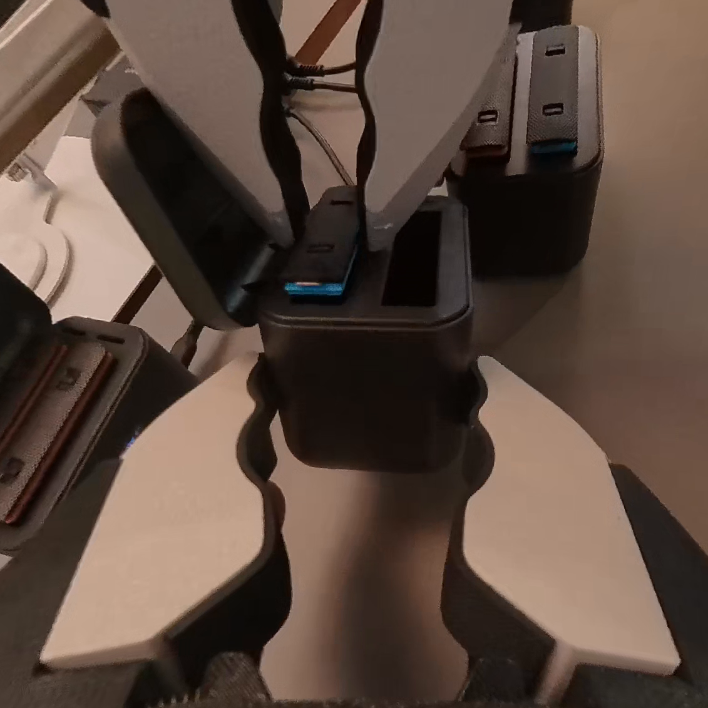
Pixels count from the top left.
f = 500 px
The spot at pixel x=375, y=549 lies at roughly 6.2 inches from the camera.
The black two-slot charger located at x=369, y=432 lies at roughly 4.7 inches from the camera.
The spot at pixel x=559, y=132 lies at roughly 6.0 inches from the camera.
